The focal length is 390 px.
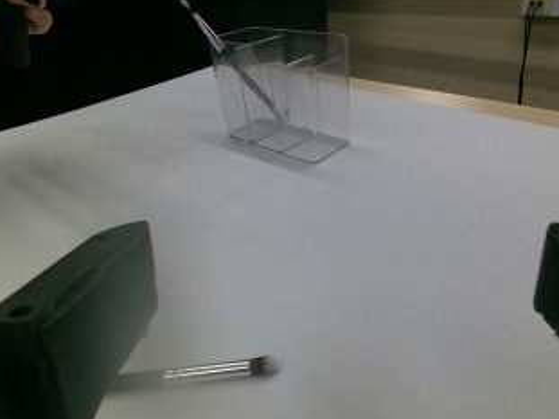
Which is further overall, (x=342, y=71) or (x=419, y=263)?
(x=342, y=71)

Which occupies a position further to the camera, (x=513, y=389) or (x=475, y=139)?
(x=475, y=139)

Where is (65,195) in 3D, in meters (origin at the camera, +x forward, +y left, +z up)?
(0.364, 0.191, 0.013)

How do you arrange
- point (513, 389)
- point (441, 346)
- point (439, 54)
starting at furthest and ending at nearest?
point (439, 54) > point (441, 346) > point (513, 389)

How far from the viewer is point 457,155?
338mm

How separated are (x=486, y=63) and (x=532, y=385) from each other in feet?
4.773

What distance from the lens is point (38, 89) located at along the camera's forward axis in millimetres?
833

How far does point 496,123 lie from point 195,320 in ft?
1.141

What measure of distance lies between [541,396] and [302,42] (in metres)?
0.328

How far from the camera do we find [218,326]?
0.710 ft

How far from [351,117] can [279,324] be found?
0.945 ft

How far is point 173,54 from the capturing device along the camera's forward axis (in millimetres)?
1004

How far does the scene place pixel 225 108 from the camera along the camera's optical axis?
16.03 inches

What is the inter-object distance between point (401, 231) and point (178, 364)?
160mm

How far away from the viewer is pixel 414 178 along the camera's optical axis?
31.5 cm

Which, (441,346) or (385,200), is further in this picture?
(385,200)

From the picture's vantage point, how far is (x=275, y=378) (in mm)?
185

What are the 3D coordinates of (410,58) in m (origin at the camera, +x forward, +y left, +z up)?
(1.506, -0.521, 0.599)

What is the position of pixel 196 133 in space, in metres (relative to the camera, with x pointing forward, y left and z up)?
(0.445, 0.092, 0.085)

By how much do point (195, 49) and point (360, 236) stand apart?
3.076 ft

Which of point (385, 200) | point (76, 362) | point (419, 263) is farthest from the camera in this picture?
point (385, 200)

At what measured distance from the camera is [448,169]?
319 millimetres

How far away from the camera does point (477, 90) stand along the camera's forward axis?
1.398 meters
